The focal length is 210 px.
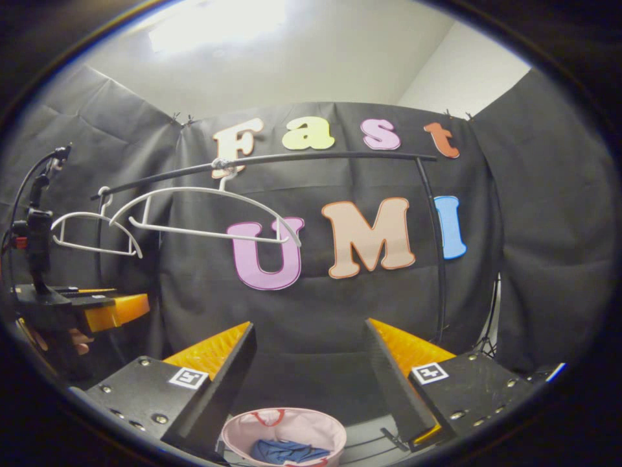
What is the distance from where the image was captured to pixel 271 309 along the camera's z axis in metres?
0.72

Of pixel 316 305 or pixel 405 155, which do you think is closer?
pixel 405 155

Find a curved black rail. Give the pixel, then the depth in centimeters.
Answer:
(311, 155), 42.7 centimeters

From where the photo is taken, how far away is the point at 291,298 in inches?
28.88

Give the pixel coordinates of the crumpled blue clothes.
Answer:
(287, 451)

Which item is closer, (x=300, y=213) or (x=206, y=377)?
(x=206, y=377)

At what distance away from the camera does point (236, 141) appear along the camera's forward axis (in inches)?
33.14

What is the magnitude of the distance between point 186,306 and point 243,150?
2.617 feet

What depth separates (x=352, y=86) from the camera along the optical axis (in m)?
1.03

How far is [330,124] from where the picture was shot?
0.88 m

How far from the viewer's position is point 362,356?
656 millimetres

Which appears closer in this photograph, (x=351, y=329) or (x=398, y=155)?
(x=398, y=155)

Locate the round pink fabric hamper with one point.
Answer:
[283, 423]

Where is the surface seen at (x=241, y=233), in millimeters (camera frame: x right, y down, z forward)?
(-271, -2, 783)

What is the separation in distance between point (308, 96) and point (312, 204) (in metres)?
0.96

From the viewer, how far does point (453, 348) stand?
2.079 ft

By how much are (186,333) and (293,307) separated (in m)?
0.48

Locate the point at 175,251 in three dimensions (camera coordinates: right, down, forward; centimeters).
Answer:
(-55.9, 8.0, 71.9)

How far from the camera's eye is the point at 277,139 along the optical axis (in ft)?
2.84

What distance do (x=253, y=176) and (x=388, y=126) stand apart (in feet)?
2.40
